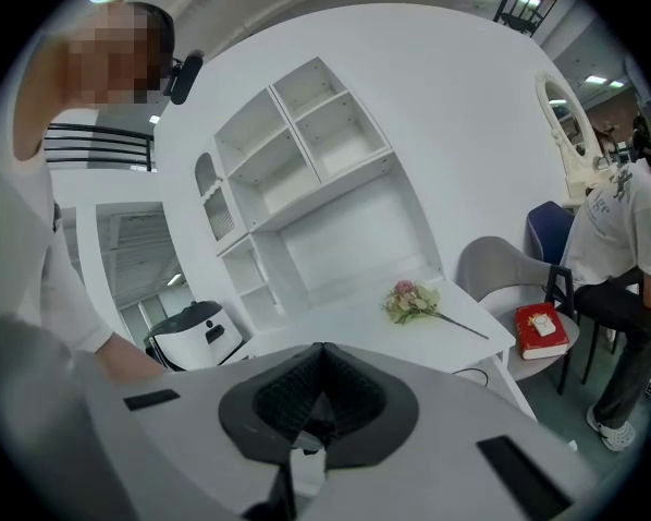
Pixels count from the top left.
> I'd like to know which is nearer the camera: point column 278, row 228 or point column 324, row 336. Tell me briefly.
point column 324, row 336
> Who's farther from the camera here, point column 244, row 235 or point column 329, row 326? Tell me briefly.
Point column 244, row 235 sits farther back.
> If I drew a straight line from point column 257, row 235 to point column 348, row 157, how long would it be in centimeters? Tell me briefly.
They're about 61.2 centimetres apart.
> i need the depth for point column 260, row 342
Measure in centimeters. Tell me briefly.
Point column 260, row 342 sits about 74.9 centimetres away.
> How far away does point column 348, row 157 sit from the point where this was shot in centimeters? Tell me briefly.
It's 75.6 centimetres away.
> Looking at this photo, what's the depth of point column 257, row 235 in centimeters? Tell me briefly.
Around 77.6 centimetres.
> Measure point column 329, row 326 to point column 324, row 336, straight line. Measure in centimeters. Tell me briefly.
Estimated: 6.6 centimetres.
> distance point column 244, row 235 and point column 260, row 342
Measure in centimeters. Tell me briefly.
Close to 54.2 centimetres.
